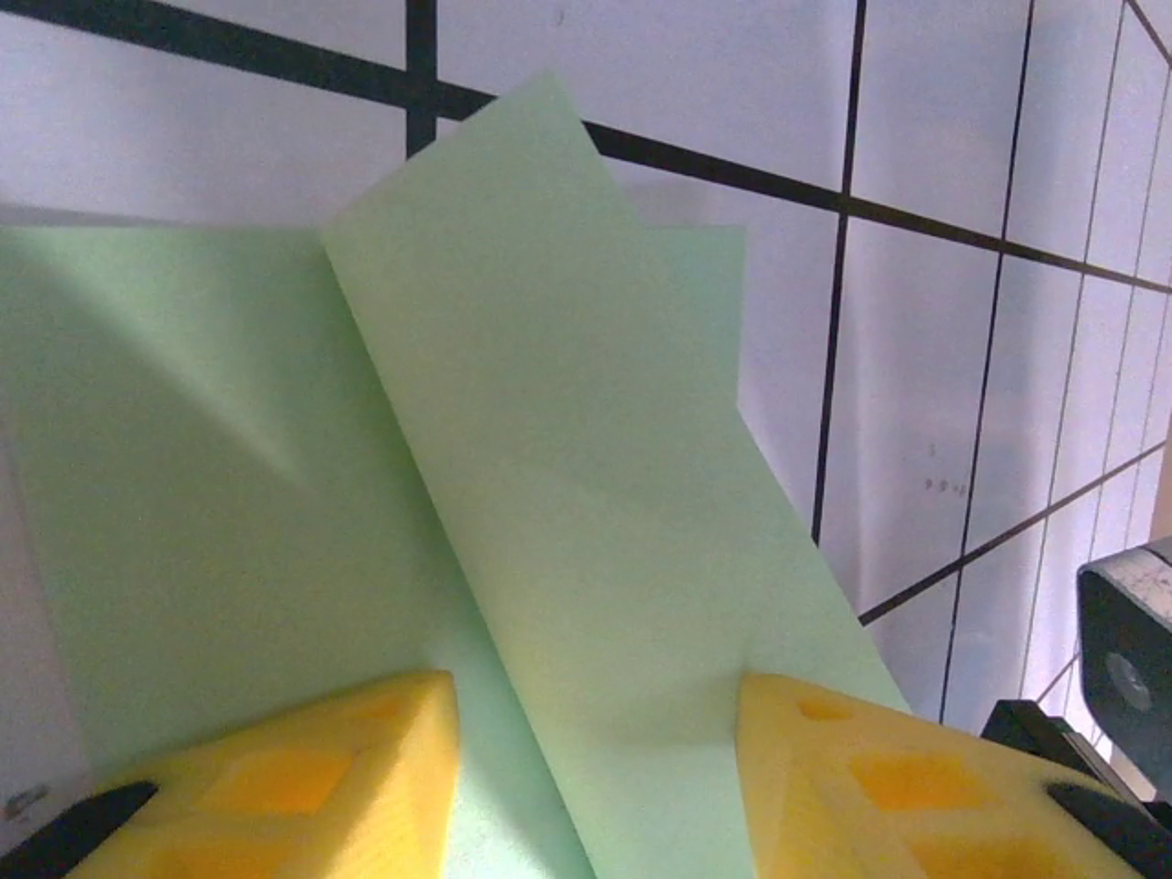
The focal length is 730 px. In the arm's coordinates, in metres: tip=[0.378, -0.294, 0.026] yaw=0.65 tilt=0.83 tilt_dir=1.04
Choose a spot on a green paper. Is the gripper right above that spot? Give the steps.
Green paper: at (641, 563)
Where the gripper would land: (593, 707)
Gap right in the image ≈ -0.001 m
Gap up in the image ≈ 0.022 m
Image right, in the arm's axes = (cos(yaw), sin(yaw)) = (cos(0.65), sin(0.65)) = (0.796, 0.605)
Image up, in the arm's axes = (-sin(yaw), cos(yaw)) = (-0.605, 0.796)
Move = gap right · image right + gap up · image up = -0.001 · (0.796, 0.605) + 0.022 · (-0.605, 0.796) = (-0.014, 0.017) m
Target = tip + move = (0.378, -0.294) + (-0.014, 0.017) = (0.364, -0.277) m
Distance to move = √((-0.014)² + 0.017²) = 0.022 m
Lined up (within 0.02 m)? 0.022 ≥ 0.02, so no
